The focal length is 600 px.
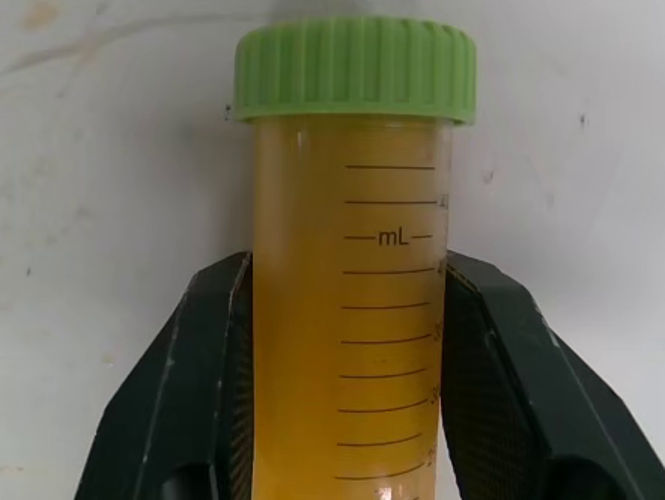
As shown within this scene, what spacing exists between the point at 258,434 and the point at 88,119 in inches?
2.36

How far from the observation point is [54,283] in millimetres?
103

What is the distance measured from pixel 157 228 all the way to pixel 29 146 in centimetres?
2.6

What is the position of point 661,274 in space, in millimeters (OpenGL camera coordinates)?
(59, -4, -112)

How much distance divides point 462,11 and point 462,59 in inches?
0.90

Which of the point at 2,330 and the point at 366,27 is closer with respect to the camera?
the point at 366,27

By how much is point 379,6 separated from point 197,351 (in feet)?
0.213

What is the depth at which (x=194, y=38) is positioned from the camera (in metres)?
0.098

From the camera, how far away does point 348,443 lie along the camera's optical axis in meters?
0.087

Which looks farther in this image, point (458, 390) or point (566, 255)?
point (566, 255)

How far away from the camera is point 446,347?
9.3 cm

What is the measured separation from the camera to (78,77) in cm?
9.8

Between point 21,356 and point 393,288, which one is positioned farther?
point 21,356

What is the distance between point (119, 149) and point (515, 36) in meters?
0.071

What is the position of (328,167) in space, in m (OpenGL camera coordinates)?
(-0.001, 0.011, -0.080)

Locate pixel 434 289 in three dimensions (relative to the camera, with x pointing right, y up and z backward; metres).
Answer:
(0.014, -0.006, -0.087)

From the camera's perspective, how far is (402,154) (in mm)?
81

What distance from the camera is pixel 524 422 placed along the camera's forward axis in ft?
0.211

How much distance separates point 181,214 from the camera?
10.4 cm

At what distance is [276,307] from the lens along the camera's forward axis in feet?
0.284

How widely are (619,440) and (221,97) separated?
76 mm
